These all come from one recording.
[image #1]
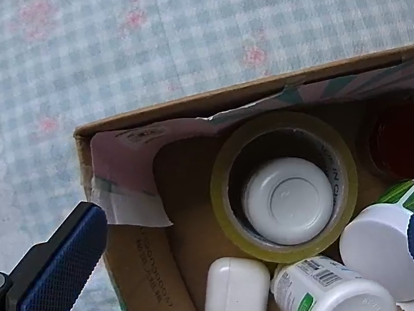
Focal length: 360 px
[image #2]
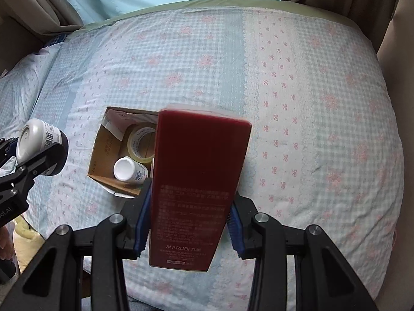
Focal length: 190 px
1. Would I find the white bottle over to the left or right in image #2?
Left
